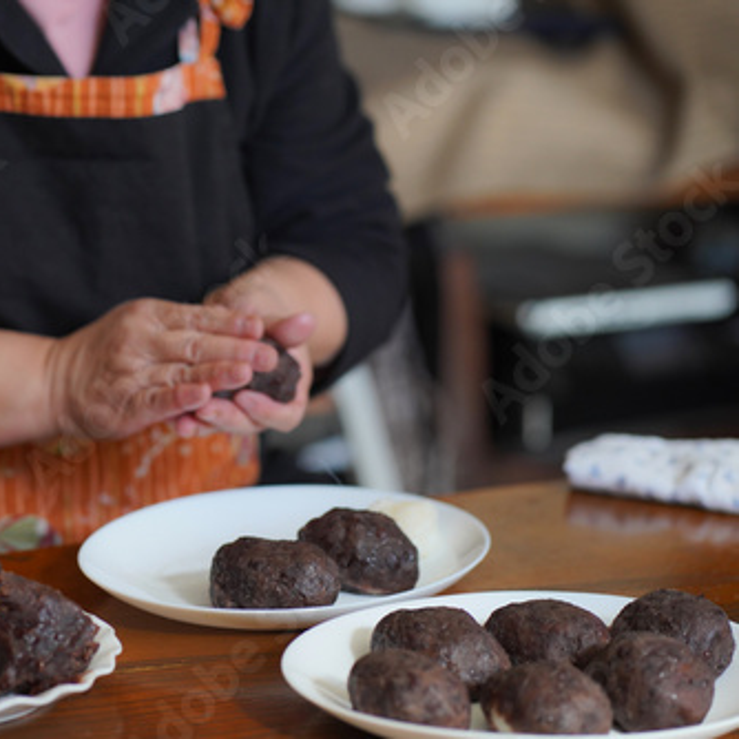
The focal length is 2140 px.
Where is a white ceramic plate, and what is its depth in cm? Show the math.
Position in the image: (211, 521)
Edge pixels: (78, 560), (485, 538)
Size in pixels = √((485 − 78)² + (560 − 538)²) = 408 px
True size ≈ 25.0 cm
Distance from the camera = focal length × true size / size in pixels = 2140 × 25.0 / 408 = 131.1 cm
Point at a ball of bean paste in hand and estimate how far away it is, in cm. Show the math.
Position in the image: (273, 379)
Edge pixels: (217, 397), (299, 366)
Size in pixels = √((299 − 217)² + (397 − 366)²) = 88 px
True size ≈ 5.8 cm
Distance from the camera = focal length × true size / size in pixels = 2140 × 5.8 / 88 = 141.0 cm
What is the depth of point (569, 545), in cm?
134.5
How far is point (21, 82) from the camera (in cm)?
148.7
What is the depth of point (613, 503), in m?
1.433
